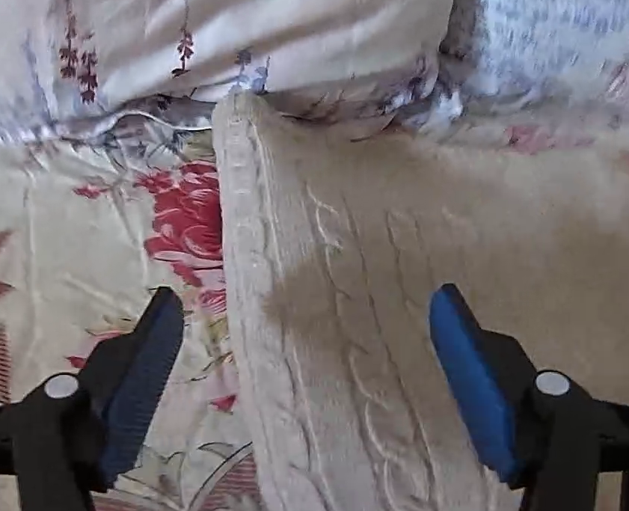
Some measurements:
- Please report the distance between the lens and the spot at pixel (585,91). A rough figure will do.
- 34 cm.
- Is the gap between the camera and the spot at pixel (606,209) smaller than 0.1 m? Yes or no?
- No.
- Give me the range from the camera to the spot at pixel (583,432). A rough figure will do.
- 7 cm.
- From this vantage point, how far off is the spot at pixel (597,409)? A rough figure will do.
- 7 cm.
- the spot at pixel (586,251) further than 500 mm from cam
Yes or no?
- No.
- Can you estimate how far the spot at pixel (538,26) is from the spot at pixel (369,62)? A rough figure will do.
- 15 cm.
